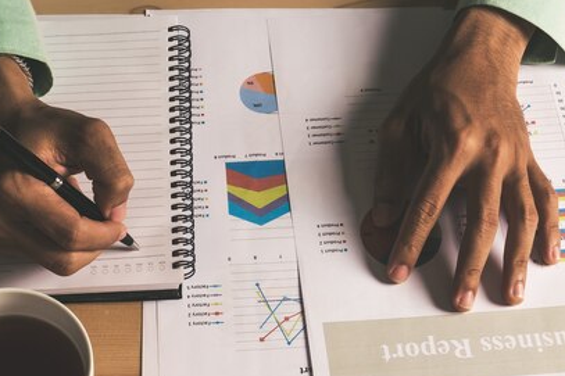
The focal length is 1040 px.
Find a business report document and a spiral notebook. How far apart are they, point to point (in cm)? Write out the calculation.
Business report document: at (249, 240), depth ≈ 68.1 cm
Spiral notebook: at (143, 135), depth ≈ 70.5 cm
Difference in the image plane ≈ 10.1 cm
Depth difference = 70.5 - 68.1 = 2.4 cm
Distance = √(difference in the image plane² + depth difference²) = √(10.1² + 2.4²) = 10.4 cm
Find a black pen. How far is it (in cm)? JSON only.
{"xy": [43, 172], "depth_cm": 62.9}
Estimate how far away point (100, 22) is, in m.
0.751
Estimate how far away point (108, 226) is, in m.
0.641
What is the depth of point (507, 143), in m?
0.700
